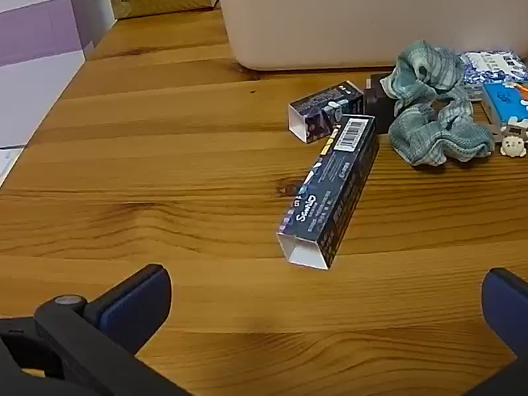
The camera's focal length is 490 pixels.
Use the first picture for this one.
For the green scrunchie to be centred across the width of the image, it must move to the left.
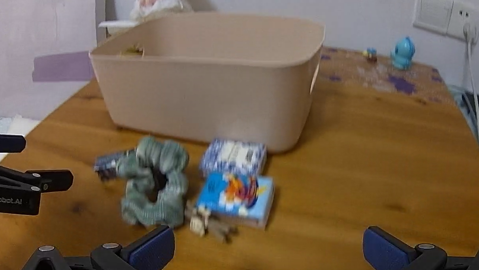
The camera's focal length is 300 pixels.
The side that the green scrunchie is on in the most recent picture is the left.
